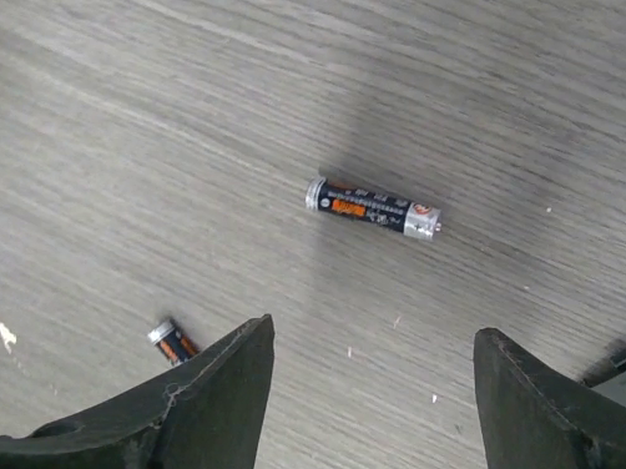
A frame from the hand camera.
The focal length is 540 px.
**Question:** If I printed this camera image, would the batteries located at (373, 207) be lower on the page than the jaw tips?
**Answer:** No.

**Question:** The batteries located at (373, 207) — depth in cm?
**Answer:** 16.4 centimetres or so.

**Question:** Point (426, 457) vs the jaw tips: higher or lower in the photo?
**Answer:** Point (426, 457) is lower in the photo.

